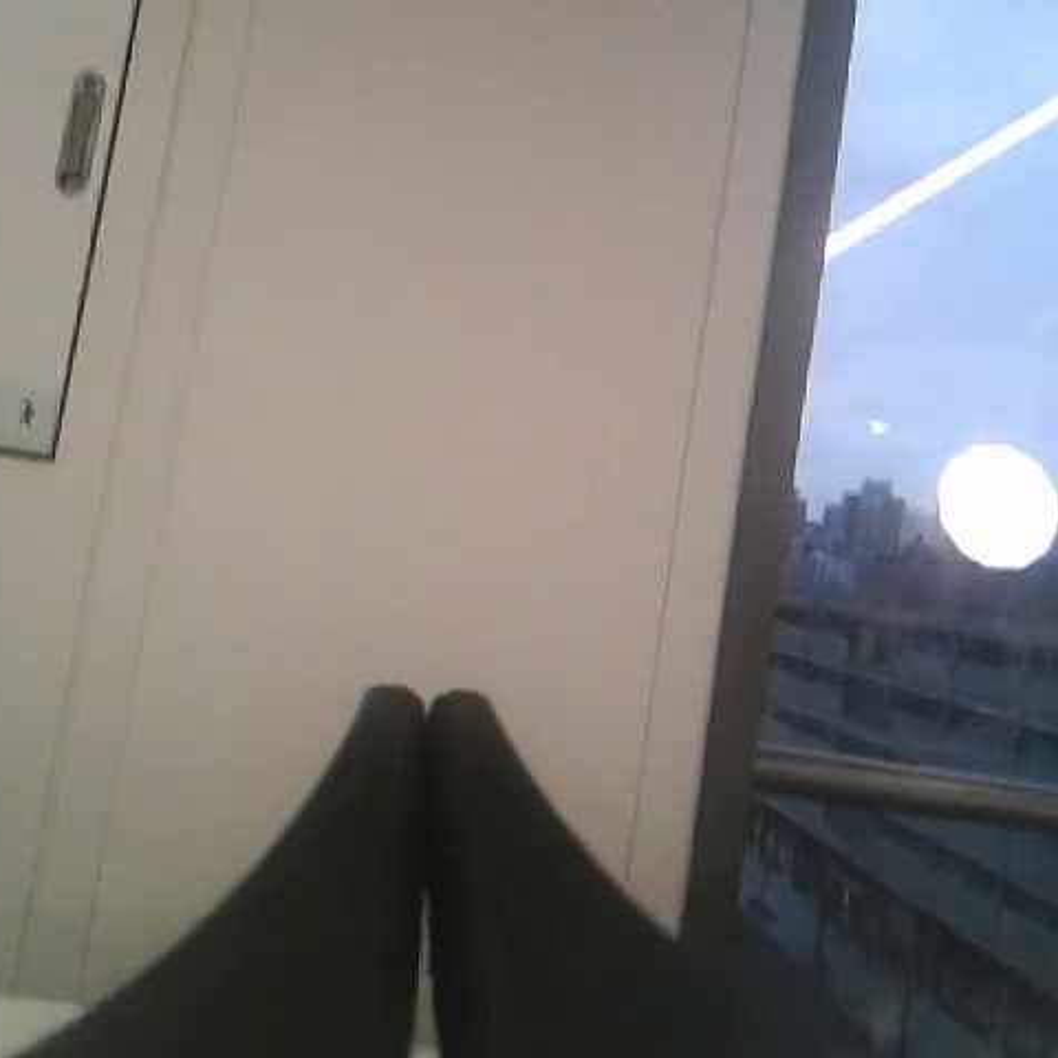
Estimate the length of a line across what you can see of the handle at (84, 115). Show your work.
True size ≈ 13.9 cm
Endpoints: (68, 195), (93, 72)
Size in the image = √((93 − 68)² + (195 − 72)²) = 126 px
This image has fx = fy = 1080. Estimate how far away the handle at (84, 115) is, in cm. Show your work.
Depth = focal length × true size / size in the image = 1080 × 13.9 / 126 = 119.1 cm
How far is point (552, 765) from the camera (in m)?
1.081
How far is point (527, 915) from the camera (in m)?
0.075
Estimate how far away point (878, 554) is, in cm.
125.3
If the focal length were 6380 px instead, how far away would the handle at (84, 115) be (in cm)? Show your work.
Depth = focal length × true size / size in the image = 6380 × 13.9 / 126 = 703.8 cm
